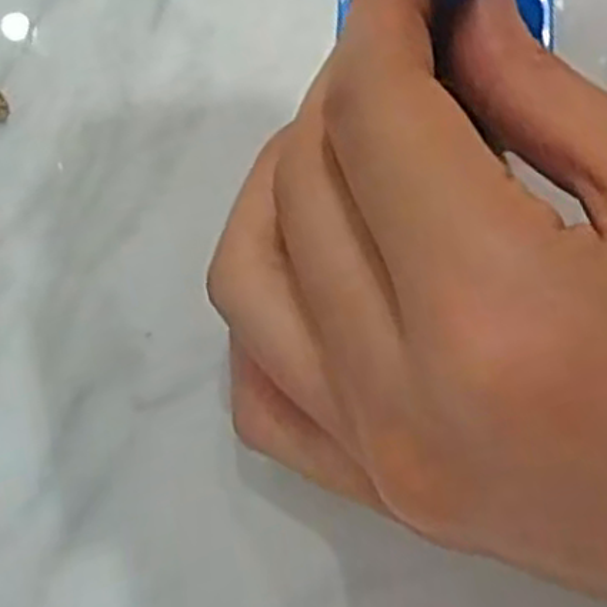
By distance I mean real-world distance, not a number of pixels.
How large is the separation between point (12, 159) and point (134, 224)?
0.03m

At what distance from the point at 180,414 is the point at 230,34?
8.0 centimetres

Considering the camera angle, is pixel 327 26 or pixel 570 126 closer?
pixel 570 126

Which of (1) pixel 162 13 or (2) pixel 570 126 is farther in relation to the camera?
(1) pixel 162 13

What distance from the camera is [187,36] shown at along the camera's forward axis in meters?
0.20

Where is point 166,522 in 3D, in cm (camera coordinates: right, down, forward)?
(-2.5, 4.0, 18.4)

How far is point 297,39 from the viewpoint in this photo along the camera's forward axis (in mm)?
197

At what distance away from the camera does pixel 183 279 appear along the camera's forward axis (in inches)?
7.46

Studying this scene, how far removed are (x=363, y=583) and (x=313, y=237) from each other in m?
0.07

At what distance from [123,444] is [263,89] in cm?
7.6

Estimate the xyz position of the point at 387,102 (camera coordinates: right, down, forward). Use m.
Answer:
(0.012, -0.028, 0.129)

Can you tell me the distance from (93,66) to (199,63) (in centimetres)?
2.3

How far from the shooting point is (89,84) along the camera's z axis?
20.0cm

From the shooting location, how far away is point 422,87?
0.13 metres

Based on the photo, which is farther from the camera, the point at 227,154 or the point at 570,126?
the point at 227,154

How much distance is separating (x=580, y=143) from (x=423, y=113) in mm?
31

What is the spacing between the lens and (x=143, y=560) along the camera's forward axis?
0.601 ft

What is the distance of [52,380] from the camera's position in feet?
0.62

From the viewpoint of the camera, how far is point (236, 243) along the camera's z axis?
0.528ft

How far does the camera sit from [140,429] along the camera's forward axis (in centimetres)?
18.7

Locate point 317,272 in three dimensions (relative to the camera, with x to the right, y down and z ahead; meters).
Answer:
(0.002, -0.005, 0.138)
